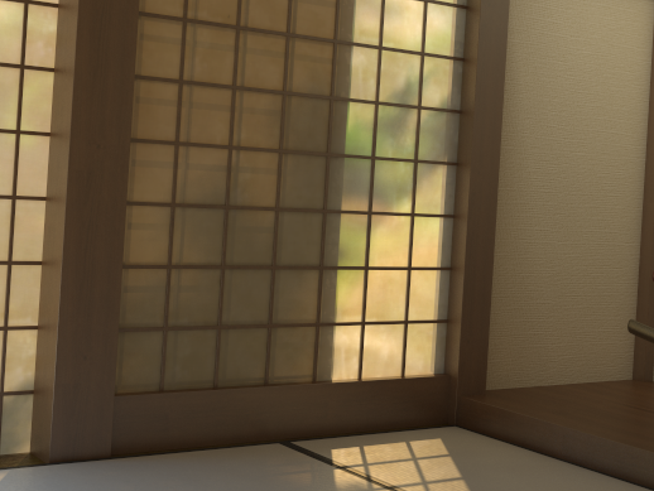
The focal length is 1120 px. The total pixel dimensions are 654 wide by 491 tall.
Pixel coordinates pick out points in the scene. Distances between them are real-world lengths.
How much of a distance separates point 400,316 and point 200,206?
1.22 meters

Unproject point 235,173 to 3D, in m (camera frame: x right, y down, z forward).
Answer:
(-0.38, -0.30, 4.65)

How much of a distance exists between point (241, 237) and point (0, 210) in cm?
103

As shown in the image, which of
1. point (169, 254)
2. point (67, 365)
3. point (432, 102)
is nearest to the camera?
point (67, 365)

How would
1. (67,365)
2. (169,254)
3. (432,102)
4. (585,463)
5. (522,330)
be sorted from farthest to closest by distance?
(522,330), (432,102), (585,463), (169,254), (67,365)

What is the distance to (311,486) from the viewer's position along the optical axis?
4.14 m

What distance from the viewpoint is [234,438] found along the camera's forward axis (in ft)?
15.5

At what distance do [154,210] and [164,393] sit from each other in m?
0.73

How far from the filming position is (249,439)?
4756 millimetres

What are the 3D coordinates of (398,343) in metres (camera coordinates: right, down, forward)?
(0.33, 0.45, 5.27)

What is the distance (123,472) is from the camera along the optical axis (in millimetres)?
4110

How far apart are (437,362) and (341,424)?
641mm

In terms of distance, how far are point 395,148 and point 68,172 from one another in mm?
1668

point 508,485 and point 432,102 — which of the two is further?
point 432,102

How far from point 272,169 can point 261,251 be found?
35 cm

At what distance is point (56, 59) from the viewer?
4210 mm

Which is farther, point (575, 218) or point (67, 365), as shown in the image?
point (575, 218)

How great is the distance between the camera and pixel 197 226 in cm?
456

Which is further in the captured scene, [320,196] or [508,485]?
[320,196]

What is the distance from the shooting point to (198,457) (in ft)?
14.5

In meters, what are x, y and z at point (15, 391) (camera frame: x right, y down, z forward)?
(-1.19, 0.56, 4.27)

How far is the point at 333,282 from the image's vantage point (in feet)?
16.4

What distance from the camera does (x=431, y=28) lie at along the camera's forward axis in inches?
206
